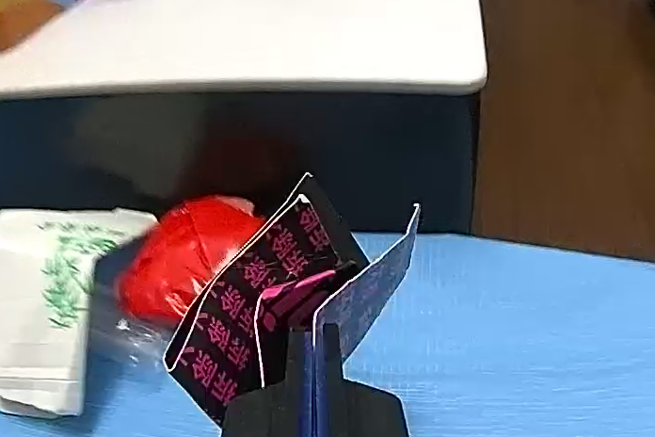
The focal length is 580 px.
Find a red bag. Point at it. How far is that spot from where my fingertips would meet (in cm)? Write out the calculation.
Where the fingertips would meet: pixel (316, 366), depth ≈ 12.9 cm
Red bag: pixel (199, 235), depth ≈ 27.9 cm
Ahead = object depth − fingertip depth = 27.9 − 12.9 = 15.0 cm
Right of the fingertips ≈ -5.6 cm
Down from the fingertips ≈ -2.2 cm
Distance = √(ahead² + right² + down²) = √(15.0² + (-5.6)² + (-2.2)²) = 16.2 cm
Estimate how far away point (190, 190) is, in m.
0.313
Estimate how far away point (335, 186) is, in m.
0.291
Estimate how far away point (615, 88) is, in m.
1.036
